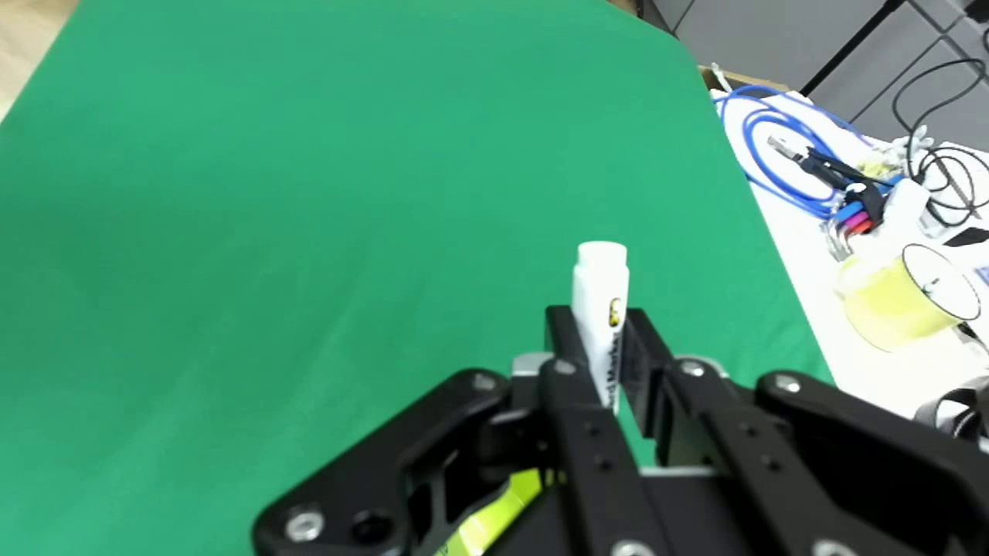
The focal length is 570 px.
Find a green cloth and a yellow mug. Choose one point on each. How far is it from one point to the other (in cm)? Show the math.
Green cloth: at (314, 176), depth ~ 45.7 cm
Yellow mug: at (912, 296), depth ~ 57.6 cm
Offset across the image ~ 57.7 cm
Depth offset = 57.6 - 45.7 = 11.9 cm
Total distance = sqrt(offset across the image**2 + depth offset**2) = sqrt(57.7**2 + 11.9**2) = 58.9 cm
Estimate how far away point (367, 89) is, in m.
0.538
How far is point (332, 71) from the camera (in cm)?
53.6
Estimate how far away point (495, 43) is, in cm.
65.6
